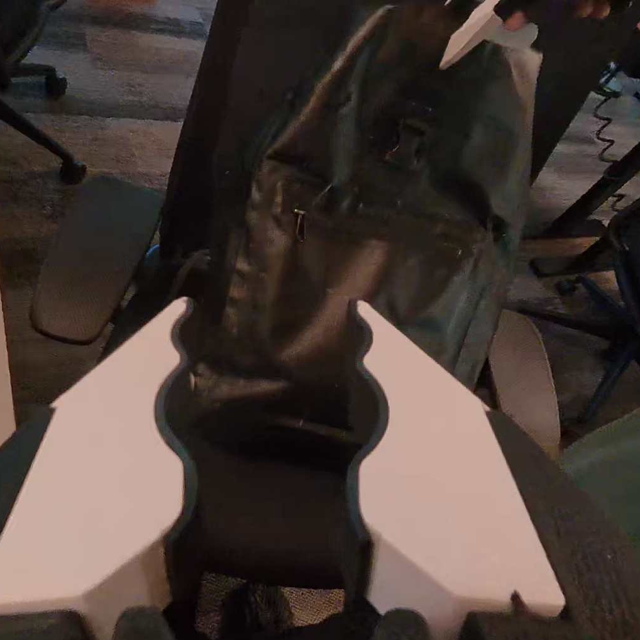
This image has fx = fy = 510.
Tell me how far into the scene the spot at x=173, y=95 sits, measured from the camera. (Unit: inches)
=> 72.2
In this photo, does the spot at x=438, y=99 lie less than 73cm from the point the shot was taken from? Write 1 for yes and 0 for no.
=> 1
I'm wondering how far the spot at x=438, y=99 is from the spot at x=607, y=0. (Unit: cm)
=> 14.7
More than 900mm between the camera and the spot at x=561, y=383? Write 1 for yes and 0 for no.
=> 1
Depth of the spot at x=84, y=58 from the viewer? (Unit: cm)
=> 176.8
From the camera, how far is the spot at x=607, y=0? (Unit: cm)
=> 46.9
